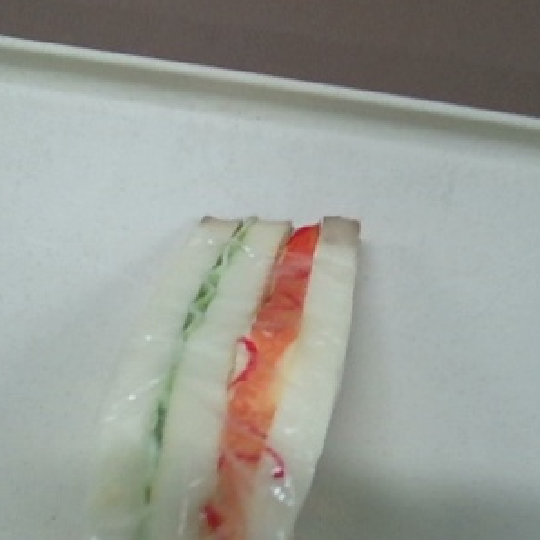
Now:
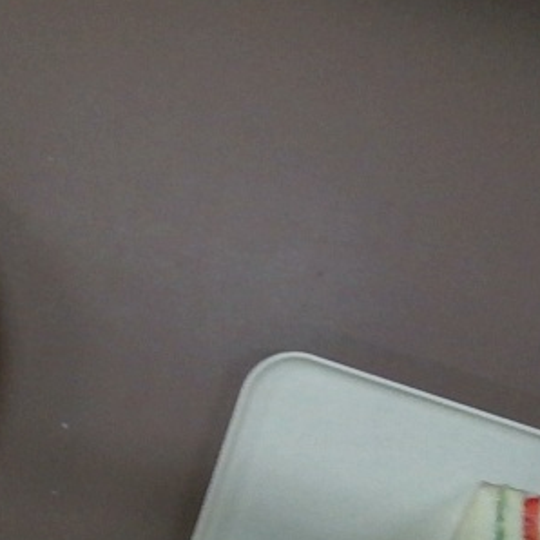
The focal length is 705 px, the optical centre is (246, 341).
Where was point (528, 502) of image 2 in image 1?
[294, 238]
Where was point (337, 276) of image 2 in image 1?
out of view
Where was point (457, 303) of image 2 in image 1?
out of view
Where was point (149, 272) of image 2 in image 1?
out of view
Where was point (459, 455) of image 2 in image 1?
[148, 173]
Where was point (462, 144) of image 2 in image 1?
out of view
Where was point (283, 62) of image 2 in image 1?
out of view
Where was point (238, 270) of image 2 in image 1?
out of view
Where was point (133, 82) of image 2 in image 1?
out of view
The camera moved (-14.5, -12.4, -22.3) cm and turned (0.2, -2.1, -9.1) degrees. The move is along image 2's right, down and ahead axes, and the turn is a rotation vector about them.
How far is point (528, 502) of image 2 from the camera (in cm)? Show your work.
In image 1: (294, 238)
Lens distortion: small
With the camera's turn undone = (294, 238) rotated by (-0.2, 2.1, 9.1) degrees = (335, 251)
Parallax in y = 251 - 502 = -251 px
Pixels from centre = 251 - 341 = -90 px
Depth = (focal length · move down - pixels from centre · move ahead) / parallax = (705 · (-12.4) - (-90) · (-22.3)) / (-251) = (-8742 - 2007) / (-251) = -10749 / (-251) = 42.8 cm
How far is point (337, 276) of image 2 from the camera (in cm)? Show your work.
In image 1: out of view, so can't triangulate
Depth ≈ 44.5 cm
